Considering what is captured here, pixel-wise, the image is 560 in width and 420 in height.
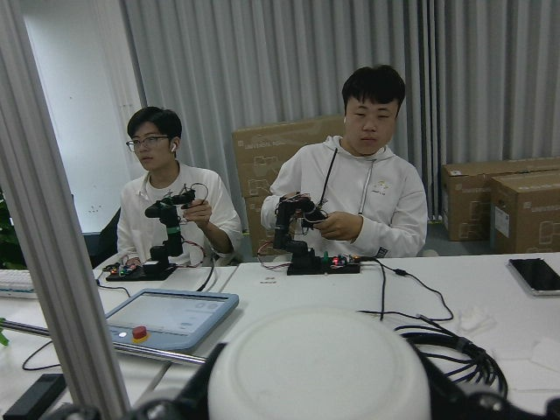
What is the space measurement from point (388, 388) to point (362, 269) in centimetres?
99.8

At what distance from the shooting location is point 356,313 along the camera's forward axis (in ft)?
0.446

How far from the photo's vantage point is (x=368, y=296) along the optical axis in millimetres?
947

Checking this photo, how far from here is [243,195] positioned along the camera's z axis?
2972mm

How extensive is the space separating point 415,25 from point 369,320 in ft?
10.550

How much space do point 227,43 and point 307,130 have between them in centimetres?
101.4

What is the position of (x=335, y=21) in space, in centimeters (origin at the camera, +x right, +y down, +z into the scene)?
(39.4, -138.7, 299.0)

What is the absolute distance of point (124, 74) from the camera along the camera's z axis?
3.329 meters

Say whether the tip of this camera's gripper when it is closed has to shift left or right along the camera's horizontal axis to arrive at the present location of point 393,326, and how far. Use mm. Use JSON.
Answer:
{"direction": "right", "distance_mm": 213}

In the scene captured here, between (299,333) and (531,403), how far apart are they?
64.2 centimetres

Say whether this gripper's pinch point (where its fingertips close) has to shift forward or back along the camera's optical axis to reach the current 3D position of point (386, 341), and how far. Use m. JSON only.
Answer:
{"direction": "back", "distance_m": 0.038}

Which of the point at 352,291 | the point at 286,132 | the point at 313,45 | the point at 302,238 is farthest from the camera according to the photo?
the point at 313,45

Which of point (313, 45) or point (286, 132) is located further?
point (313, 45)

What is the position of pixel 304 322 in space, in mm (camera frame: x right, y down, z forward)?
(7, 36, 132)

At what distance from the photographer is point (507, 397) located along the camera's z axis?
0.610 metres

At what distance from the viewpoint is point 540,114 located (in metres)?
2.929

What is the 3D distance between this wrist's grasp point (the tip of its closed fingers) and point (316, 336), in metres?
0.040

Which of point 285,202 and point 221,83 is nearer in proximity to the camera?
point 285,202

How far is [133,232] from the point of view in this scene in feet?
5.345

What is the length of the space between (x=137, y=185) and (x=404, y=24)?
2.300m

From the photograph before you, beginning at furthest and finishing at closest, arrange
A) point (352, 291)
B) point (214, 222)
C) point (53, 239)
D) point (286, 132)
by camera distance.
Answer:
point (286, 132)
point (214, 222)
point (352, 291)
point (53, 239)

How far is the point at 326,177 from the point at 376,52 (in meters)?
1.963

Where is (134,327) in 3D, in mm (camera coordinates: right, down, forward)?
(-322, 257, 888)

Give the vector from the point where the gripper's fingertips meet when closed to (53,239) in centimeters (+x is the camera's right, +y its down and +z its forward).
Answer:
(-25.5, -2.6, 27.3)

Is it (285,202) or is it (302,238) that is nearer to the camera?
(285,202)

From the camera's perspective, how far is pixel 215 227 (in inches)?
59.47

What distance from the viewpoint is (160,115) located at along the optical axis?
1.530 m
